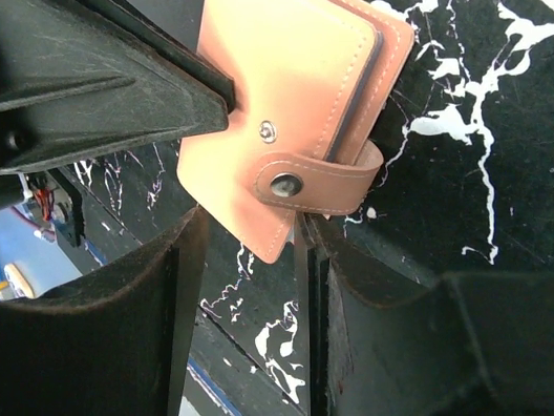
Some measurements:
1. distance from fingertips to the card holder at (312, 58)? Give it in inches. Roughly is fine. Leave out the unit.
2
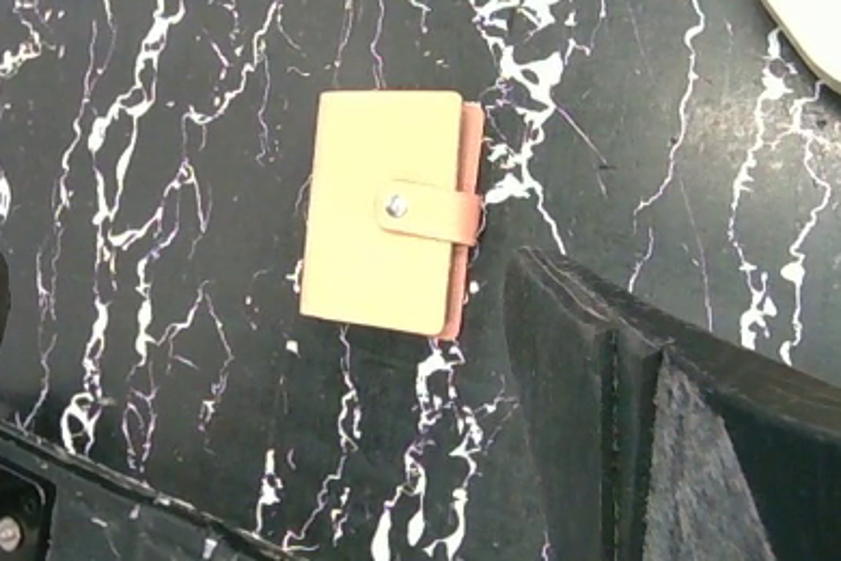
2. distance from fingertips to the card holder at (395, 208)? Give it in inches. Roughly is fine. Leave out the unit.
9
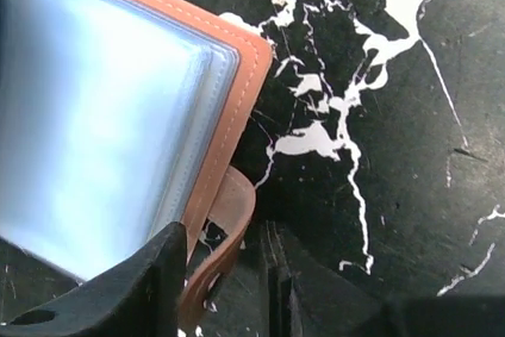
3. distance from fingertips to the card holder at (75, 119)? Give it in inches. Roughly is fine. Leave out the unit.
2
